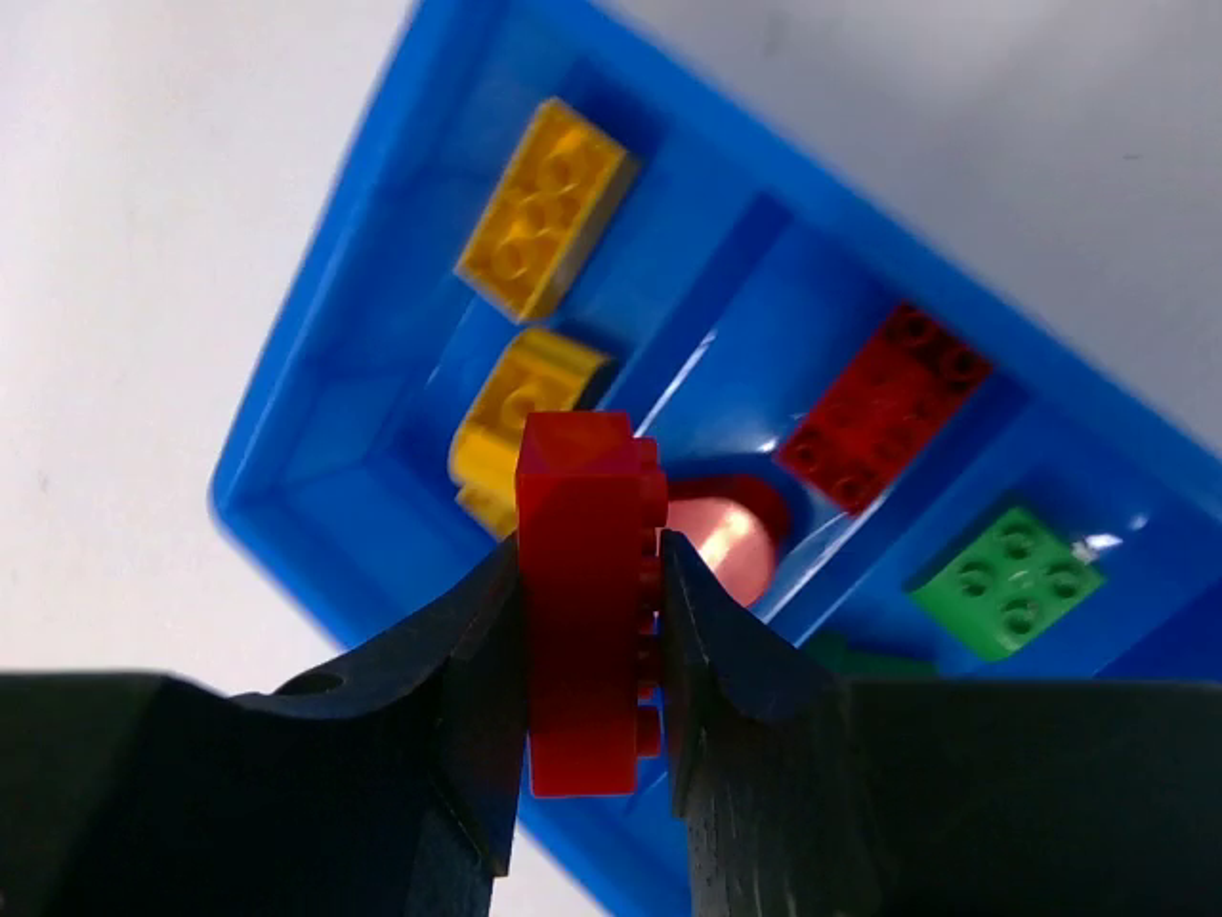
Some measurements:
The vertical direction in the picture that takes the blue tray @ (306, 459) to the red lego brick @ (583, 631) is down.
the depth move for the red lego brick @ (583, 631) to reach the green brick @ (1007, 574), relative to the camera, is farther
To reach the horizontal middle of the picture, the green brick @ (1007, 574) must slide left.
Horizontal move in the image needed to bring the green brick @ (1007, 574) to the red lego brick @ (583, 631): left.
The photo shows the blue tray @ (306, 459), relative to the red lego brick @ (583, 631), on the left.
